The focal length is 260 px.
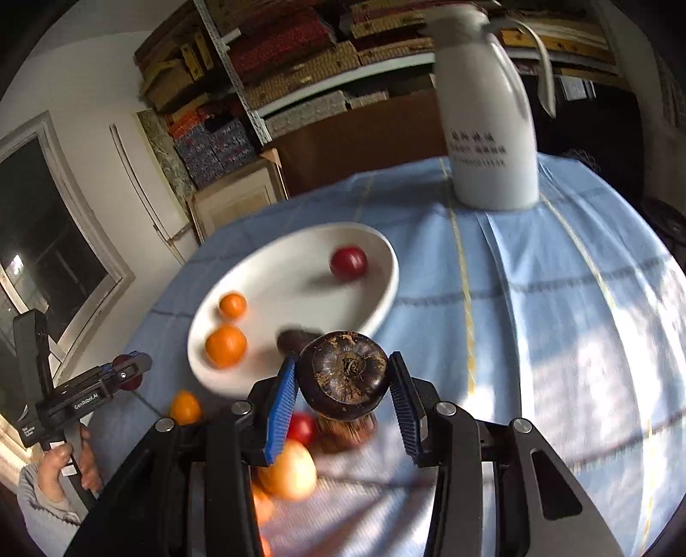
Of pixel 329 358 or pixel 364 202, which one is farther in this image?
pixel 364 202

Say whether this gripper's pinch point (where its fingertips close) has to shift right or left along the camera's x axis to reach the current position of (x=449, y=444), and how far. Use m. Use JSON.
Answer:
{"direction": "right", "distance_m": 0.028}

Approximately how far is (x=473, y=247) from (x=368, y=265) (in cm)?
12.3

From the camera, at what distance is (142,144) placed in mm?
968

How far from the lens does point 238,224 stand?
0.636 metres

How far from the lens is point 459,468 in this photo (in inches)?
1.99

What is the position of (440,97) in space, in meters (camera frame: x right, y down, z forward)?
(0.128, -0.262, 0.265)

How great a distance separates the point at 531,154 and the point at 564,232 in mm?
113

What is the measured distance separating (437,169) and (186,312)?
540 millimetres

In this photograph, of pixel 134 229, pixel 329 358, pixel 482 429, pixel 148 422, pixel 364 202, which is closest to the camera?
pixel 482 429

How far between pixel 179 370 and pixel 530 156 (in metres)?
0.545

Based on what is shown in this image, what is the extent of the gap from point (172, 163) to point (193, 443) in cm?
171.8

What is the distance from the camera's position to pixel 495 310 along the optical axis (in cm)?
20.3

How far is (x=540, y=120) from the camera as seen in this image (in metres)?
0.644

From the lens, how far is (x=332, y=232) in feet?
1.135

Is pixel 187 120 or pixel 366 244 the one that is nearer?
pixel 366 244

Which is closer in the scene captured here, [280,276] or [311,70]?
[280,276]

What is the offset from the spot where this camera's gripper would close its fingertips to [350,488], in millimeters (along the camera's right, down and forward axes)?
(2, 94, 12)

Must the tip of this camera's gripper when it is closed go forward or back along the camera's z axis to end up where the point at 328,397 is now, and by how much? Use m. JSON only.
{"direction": "back", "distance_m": 0.026}

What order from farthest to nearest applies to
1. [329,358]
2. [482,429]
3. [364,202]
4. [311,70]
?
[311,70] → [364,202] → [329,358] → [482,429]

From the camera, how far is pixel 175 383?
0.910ft

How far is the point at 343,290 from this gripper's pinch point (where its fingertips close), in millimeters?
161

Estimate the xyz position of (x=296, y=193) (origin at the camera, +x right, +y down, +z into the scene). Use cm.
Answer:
(-23.3, -47.5, 118.3)

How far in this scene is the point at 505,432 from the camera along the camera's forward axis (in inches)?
2.59

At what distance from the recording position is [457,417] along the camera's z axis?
7.0cm

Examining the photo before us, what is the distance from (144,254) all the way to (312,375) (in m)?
1.458

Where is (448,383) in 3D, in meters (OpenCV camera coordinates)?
(0.075, 0.066, 0.175)
